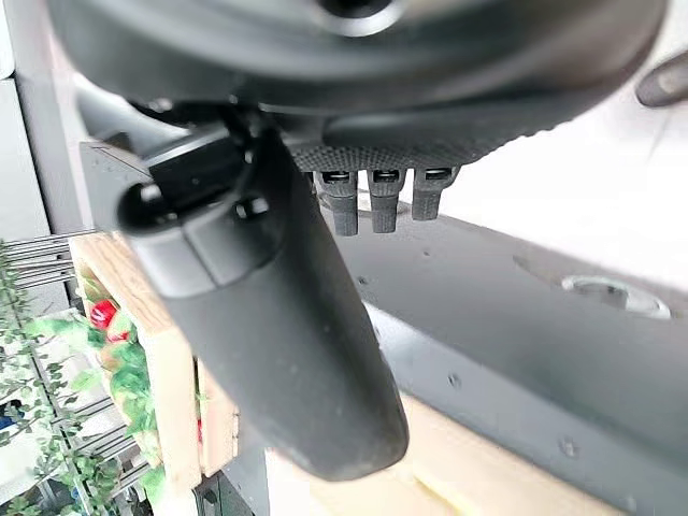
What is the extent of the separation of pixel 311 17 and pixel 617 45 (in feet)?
0.143

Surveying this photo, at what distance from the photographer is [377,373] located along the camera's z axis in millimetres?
81

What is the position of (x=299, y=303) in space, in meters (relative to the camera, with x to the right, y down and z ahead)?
(-0.008, 0.006, 0.061)

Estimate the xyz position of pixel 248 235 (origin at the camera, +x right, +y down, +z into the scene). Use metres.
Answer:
(-0.015, -0.006, 0.052)

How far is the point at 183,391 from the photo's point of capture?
0.490 meters

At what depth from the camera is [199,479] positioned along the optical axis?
60.0 cm

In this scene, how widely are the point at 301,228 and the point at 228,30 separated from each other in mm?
31

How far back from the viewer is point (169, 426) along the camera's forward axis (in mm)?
494

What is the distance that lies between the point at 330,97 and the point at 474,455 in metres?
0.330

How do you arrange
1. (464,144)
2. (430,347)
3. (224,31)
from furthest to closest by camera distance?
(430,347)
(464,144)
(224,31)

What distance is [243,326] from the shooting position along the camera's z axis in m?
0.058

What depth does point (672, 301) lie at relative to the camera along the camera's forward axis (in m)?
0.493

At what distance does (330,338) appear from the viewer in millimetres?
68

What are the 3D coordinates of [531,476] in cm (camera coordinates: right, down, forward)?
(15.9, 17.0, 26.6)

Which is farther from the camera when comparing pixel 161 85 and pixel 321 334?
pixel 321 334

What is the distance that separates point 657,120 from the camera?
18.99 inches

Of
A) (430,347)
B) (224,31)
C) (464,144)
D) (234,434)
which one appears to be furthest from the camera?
(234,434)

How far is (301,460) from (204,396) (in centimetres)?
51.4

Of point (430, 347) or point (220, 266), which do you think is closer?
point (220, 266)

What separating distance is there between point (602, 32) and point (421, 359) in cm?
29.7

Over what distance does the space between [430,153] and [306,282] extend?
0.040 m

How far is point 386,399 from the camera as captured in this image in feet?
0.277

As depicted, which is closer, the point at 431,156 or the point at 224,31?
the point at 224,31
